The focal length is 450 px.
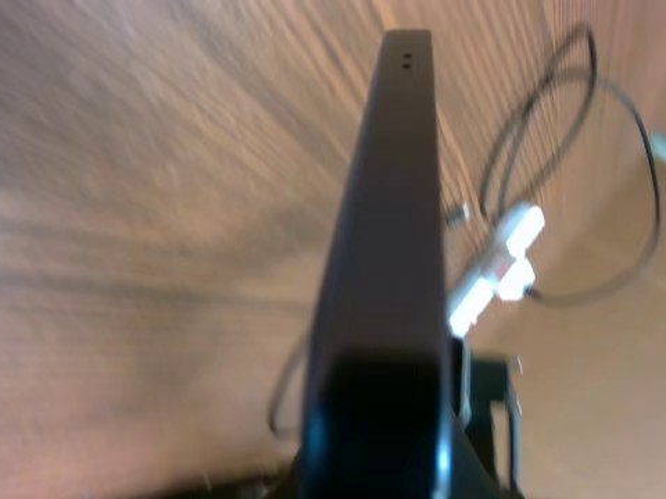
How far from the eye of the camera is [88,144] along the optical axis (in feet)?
0.589

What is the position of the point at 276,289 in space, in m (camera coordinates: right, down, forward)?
(-0.038, 0.027, 0.313)

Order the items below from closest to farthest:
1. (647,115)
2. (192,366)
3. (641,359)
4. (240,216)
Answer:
(240,216) → (192,366) → (647,115) → (641,359)

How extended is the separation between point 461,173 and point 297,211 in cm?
17.9

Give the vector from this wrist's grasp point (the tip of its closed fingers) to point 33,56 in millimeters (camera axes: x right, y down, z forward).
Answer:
(-103, -96, 58)

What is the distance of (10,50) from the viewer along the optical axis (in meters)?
0.148

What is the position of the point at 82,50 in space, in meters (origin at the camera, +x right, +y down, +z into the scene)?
(-0.085, -0.068, 0.160)

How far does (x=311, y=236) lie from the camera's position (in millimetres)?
305

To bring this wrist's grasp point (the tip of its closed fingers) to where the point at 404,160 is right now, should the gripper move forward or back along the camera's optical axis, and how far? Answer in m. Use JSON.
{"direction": "back", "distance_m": 0.030}

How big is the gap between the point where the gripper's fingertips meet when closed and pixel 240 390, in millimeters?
289

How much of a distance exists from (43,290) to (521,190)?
468 mm

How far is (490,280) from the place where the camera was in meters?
0.522

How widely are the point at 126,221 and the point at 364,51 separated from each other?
0.145m

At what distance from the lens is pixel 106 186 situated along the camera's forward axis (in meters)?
0.194

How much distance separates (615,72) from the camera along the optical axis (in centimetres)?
49.0

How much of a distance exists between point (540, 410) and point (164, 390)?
74.3cm

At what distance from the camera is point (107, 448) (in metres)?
0.296

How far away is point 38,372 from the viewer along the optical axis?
228 millimetres

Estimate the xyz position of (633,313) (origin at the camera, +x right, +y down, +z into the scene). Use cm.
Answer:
(55.3, 11.9, 78.2)

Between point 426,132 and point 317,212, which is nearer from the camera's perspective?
point 426,132

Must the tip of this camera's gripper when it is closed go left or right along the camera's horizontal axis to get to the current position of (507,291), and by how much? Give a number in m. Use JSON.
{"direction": "right", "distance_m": 0.202}

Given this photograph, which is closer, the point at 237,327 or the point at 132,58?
the point at 132,58

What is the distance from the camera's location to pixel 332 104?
247mm

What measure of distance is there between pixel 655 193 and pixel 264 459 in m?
0.849

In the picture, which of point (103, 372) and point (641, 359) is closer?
point (103, 372)

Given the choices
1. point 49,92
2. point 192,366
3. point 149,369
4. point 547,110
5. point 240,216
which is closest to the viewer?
point 49,92
